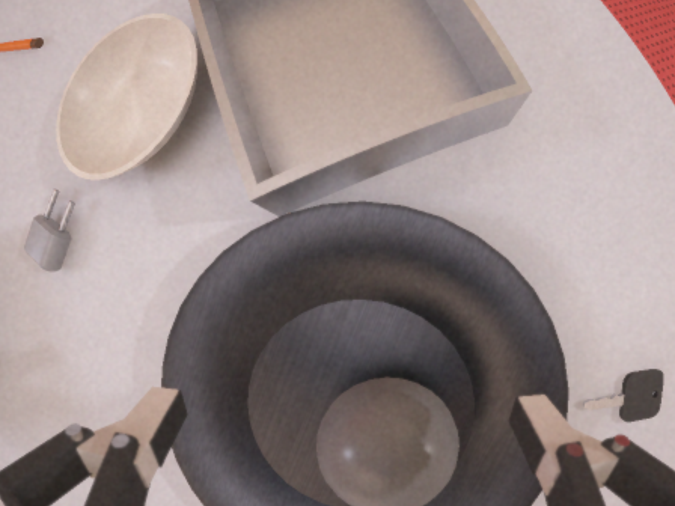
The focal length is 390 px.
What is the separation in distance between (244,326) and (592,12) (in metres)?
0.256

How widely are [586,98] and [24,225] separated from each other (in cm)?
35.0

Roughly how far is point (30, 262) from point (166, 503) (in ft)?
0.576

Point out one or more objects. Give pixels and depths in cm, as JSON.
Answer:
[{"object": "key", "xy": [635, 396], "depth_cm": 14.1}, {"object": "pen", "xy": [18, 45], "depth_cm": 21.7}, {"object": "charger", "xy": [48, 237], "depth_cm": 18.0}, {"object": "tray", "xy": [344, 51], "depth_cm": 17.5}, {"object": "bowl", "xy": [127, 97], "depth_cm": 19.3}, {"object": "plate", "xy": [332, 335], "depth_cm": 16.5}]

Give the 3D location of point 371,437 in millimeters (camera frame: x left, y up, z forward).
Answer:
(-10, -58, 111)

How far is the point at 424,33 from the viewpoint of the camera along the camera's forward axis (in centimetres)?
17.0

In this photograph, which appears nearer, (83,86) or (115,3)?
(83,86)

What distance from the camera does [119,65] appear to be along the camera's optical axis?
7.39 inches

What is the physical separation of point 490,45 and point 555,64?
6.0cm

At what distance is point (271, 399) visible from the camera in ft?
0.549

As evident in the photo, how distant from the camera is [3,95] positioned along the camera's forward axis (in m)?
0.224

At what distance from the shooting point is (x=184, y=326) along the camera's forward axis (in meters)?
0.162

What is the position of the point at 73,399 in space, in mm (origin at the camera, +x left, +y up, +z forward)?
(167, -89, 190)

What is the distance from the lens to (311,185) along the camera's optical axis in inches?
5.96

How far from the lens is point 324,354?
165 mm

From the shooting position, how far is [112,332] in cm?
18.8

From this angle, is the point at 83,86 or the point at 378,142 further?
the point at 83,86
